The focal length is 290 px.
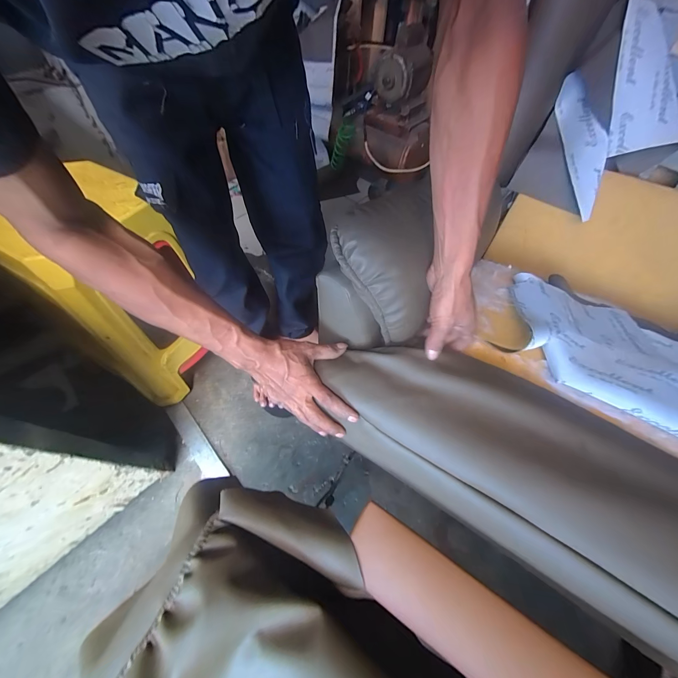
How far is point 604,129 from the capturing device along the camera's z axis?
59.4 centimetres

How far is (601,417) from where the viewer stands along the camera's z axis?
0.412m

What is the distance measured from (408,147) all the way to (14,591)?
1623mm

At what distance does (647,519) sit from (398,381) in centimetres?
31.8

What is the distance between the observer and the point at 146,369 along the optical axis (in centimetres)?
71.1

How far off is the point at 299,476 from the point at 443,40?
818 millimetres

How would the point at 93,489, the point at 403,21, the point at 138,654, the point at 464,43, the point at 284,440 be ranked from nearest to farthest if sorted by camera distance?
1. the point at 464,43
2. the point at 138,654
3. the point at 93,489
4. the point at 284,440
5. the point at 403,21

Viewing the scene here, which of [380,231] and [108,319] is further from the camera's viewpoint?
[108,319]

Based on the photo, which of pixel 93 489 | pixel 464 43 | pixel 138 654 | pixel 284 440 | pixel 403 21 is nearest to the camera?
pixel 464 43

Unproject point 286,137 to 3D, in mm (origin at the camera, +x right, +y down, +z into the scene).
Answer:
(-90, -347, 497)

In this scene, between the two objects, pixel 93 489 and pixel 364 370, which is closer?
pixel 364 370

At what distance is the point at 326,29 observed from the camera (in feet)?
3.497

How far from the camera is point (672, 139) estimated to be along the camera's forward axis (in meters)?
0.561

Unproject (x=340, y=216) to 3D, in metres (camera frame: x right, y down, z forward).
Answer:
(0.005, -0.590, 1.390)

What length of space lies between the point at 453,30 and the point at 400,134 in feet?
3.297

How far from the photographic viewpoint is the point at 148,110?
0.383 meters

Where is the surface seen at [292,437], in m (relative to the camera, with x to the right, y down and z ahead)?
(-0.128, 0.273, 0.800)

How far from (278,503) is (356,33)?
5.572 feet

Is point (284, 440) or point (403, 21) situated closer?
point (284, 440)

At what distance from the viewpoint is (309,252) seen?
634 mm

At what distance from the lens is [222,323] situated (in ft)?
1.218

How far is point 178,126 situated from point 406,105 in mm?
954

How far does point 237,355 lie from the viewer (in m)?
0.395
